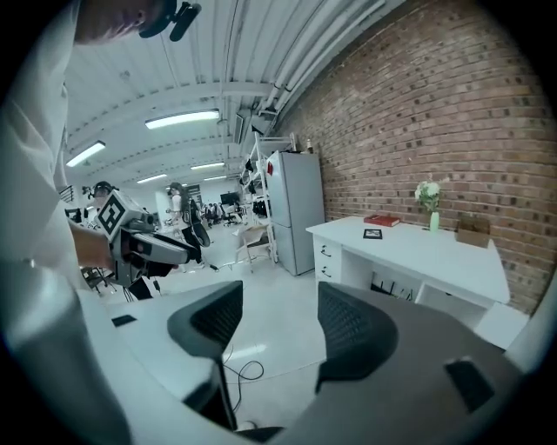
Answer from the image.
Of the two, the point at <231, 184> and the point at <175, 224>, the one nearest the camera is the point at <175, 224>.
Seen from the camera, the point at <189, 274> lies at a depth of 1.86 m.
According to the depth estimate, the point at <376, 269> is 1.02 m from the camera.
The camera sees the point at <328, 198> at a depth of 1.60 m.
